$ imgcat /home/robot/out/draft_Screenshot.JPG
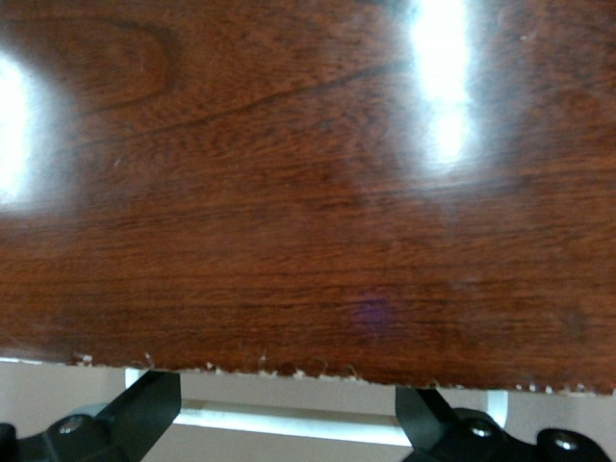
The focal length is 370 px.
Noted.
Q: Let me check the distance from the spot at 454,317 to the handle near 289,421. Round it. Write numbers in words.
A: ten centimetres
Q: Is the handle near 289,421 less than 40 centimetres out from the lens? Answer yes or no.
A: yes
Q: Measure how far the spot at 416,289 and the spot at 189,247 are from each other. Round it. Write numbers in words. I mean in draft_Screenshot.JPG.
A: seven centimetres
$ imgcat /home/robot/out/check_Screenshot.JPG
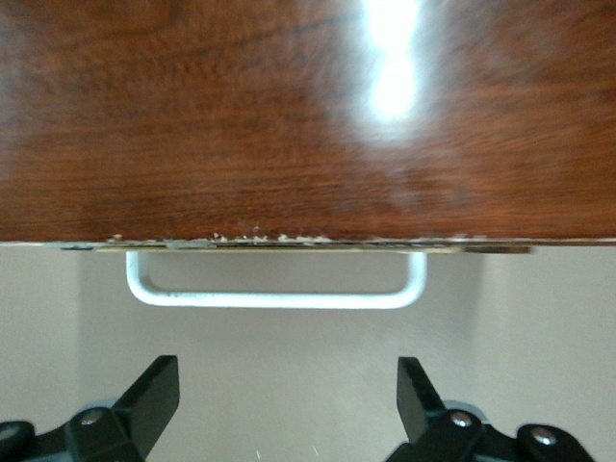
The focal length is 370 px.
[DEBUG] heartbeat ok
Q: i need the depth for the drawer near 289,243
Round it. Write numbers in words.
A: sixteen centimetres
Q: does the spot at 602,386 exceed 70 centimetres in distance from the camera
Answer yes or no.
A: no
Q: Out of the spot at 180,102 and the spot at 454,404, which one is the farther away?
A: the spot at 454,404
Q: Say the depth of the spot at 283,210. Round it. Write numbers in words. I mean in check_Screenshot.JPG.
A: fifteen centimetres
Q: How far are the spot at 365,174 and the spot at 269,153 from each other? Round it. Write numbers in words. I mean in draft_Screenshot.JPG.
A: three centimetres
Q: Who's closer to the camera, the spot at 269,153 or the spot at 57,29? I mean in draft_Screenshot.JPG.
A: the spot at 269,153
